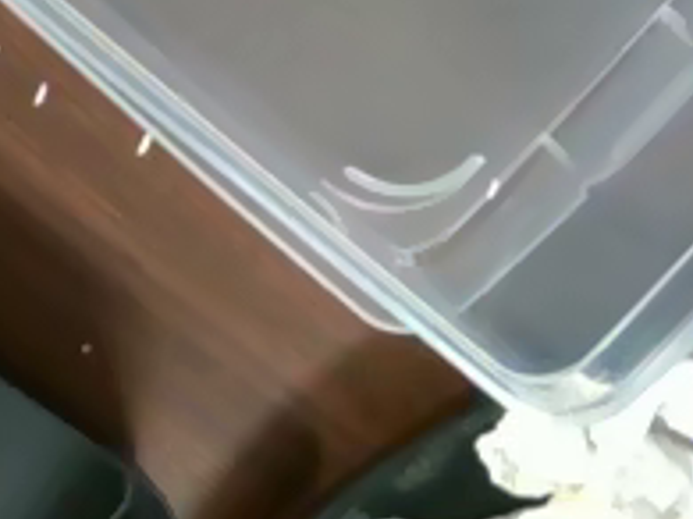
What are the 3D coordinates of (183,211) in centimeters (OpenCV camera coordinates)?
(-4.6, -1.3, 31.7)

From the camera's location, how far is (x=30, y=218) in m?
0.307

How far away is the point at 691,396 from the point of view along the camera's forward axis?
1.063 feet

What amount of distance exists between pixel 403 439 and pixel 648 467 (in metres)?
0.068

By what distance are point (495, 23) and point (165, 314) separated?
0.121 metres

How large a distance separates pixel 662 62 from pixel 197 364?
0.154 meters

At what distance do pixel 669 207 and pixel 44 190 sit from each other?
0.158m

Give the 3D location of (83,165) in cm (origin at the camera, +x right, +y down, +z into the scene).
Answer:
(-7.2, -2.6, 30.8)

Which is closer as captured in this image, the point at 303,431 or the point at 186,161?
the point at 186,161

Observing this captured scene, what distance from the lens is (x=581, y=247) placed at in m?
0.308

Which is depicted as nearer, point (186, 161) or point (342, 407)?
point (186, 161)

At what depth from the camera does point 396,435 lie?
34.7cm

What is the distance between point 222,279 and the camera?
324 mm

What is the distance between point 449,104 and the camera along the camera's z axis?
326 millimetres

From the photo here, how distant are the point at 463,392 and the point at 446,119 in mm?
81

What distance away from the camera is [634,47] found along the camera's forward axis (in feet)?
1.096

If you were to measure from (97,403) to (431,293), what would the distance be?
100mm

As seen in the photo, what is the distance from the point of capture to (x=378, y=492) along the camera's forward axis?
1.092ft

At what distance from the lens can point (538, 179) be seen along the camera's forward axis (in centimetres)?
33.2

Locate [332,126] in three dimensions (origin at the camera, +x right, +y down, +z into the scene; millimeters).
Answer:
(-5, -36, 319)
